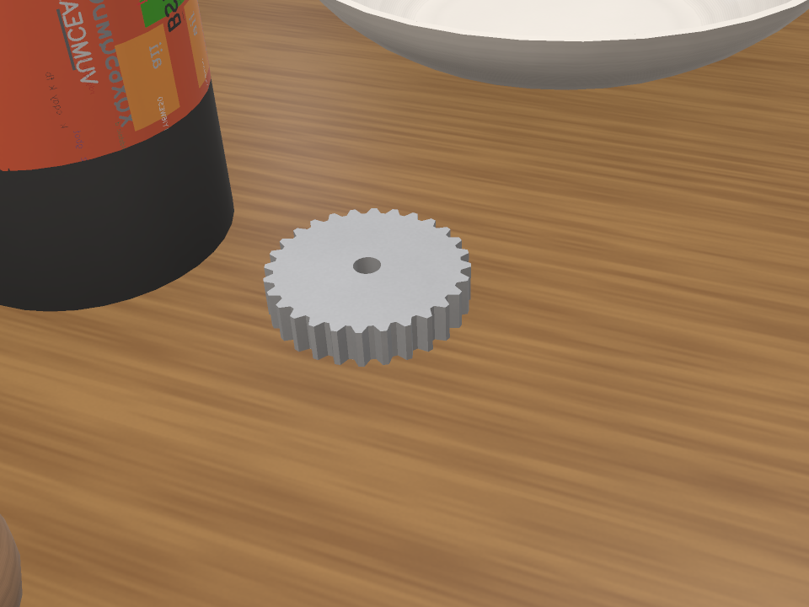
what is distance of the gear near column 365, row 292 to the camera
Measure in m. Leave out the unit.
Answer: 0.22
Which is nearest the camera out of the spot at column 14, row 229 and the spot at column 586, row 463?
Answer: spot at column 586, row 463
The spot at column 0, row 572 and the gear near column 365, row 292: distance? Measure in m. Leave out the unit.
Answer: 0.10
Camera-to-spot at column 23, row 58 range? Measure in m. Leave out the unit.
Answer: 0.20
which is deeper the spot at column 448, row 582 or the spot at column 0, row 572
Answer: spot at column 448, row 582
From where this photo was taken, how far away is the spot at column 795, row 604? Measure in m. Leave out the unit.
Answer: 0.17
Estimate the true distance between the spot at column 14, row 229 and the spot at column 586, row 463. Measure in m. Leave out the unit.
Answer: 0.14
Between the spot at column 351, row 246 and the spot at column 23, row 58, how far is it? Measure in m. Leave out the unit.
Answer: 0.08
